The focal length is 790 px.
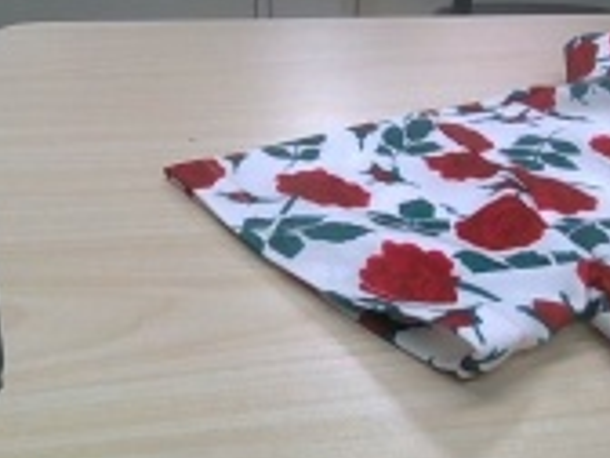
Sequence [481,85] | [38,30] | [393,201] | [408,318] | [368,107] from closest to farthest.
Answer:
[408,318] < [393,201] < [368,107] < [481,85] < [38,30]

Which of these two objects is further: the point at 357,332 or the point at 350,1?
the point at 350,1

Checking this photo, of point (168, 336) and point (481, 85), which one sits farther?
point (481, 85)

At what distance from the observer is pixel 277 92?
1.354 ft

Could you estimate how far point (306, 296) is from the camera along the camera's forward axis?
9.66 inches

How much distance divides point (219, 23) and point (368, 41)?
0.109 meters

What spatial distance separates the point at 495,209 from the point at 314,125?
11.4 centimetres

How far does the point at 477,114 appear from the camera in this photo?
1.244 feet

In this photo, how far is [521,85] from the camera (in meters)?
0.434

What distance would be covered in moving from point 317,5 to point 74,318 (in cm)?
142.2

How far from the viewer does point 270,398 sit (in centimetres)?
20.4

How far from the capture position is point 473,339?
20.2 cm

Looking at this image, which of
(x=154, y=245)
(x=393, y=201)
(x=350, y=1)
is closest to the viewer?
(x=154, y=245)

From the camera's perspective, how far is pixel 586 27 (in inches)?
21.94

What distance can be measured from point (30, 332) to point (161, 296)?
4.0 cm

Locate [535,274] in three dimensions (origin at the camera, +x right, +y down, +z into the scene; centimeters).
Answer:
(6.8, 1.3, 23.5)

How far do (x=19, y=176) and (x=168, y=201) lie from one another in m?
0.066

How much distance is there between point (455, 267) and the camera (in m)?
0.252

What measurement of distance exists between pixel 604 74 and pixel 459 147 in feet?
0.344

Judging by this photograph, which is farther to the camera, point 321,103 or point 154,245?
point 321,103

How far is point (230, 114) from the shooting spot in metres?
0.382

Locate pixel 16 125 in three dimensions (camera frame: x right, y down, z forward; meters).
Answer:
(-0.135, -0.048, 0.362)

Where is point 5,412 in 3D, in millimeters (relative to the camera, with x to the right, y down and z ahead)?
(-74, 45, 197)
